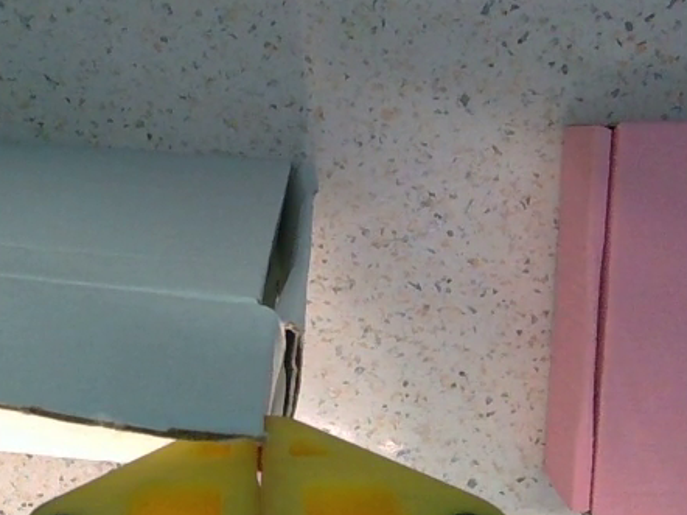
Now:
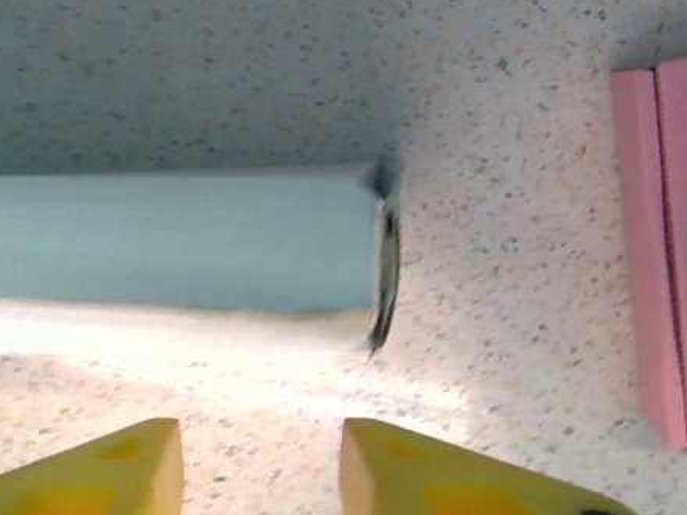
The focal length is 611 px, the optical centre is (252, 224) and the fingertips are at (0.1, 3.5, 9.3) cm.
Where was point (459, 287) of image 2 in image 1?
[386, 321]
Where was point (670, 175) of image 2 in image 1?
[614, 235]
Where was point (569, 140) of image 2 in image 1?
[516, 188]
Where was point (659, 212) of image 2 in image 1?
[598, 271]
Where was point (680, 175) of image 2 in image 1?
[622, 237]
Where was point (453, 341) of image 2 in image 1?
[371, 377]
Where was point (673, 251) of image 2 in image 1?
[605, 312]
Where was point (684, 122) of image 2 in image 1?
[634, 185]
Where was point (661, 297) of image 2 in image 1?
[585, 357]
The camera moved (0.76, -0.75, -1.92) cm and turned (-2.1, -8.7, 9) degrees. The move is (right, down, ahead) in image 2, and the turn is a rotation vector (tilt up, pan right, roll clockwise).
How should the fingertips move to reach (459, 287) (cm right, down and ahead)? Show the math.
In image 1: (386, 321)
Lens distortion: small
With the camera's turn undone = (386, 321) rotated by (2.1, 8.7, -9) degrees = (499, 272)
Shift in x = 499 - 459 = 40 px
Pixels from centre = 499 - 252 = 247 px
Depth = (focal length × move right - pixels from centre × move ahead) / shift = (611 × 0.76 - 247 × (-1.92)) / 40 = (464.36 - (-474.24)) / 40 = 938.6 / 40 = 23.5 cm
Right of the camera = (x - centre x) × depth / focal length = (459 - 252) × 23.5 / 611 = 8.0 cm
Down from the camera = (y - centre y) × depth / focal length = (287 - 224) × 23.5 / 611 = 2.4 cm
From the fingertips = (right, down, depth) - fingertips = (8.0, 2.4, 23.5) - (0.1, 3.5, 9.3) = (7.9, -1.1, 14.2) cm
Is that point where the fingertips would close? no
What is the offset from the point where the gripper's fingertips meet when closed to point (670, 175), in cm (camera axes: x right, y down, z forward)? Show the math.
In image 1: (614, 235)
Lens distortion: small
With the camera's turn undone = (614, 235) rotated by (2.1, 8.7, -9) degrees = (748, 142)
Shift in x = 748 - 670 = 78 px
Pixels from centre = 748 - 252 = 496 px
Depth = (focal length × move right - pixels from centre × move ahead) / shift = (611 × 0.76 - 496 × (-1.92)) / 78 = (464.36 - (-952.32)) / 78 = 1416.68 / 78 = 18.2 cm
Right of the camera ≈ 12.6 cm
Down from the camera ≈ -1.5 cm
From the fingertips = (right, down, depth) - fingertips = (12.6, -1.5, 18.2) - (0.1, 3.5, 9.3) = (12.5, -5.0, 8.9) cm
Is that point where the fingertips would close? no
